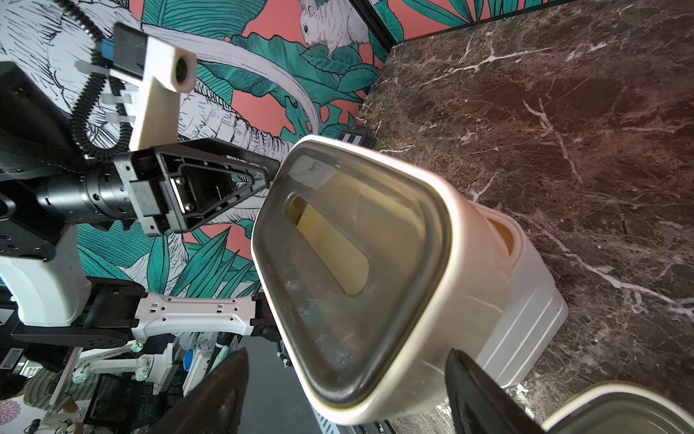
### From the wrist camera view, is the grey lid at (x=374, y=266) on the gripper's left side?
no

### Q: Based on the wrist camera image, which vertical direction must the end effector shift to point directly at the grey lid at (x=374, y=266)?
up

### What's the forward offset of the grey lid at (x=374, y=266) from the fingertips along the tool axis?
3.7 cm

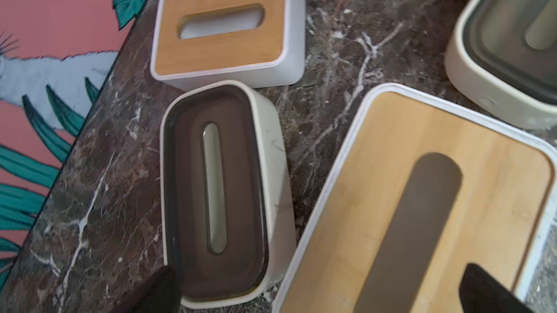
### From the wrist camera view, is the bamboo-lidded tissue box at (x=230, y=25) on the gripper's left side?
yes

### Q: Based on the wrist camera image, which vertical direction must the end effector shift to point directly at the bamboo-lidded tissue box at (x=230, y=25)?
up

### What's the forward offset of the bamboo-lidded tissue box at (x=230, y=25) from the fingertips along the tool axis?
28.6 cm

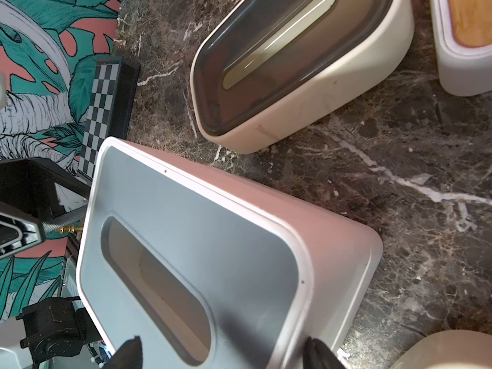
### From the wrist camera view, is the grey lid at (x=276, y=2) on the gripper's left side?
no

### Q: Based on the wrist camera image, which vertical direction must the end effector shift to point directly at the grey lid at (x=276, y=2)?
up

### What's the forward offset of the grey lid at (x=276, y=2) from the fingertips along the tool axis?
21.7 cm

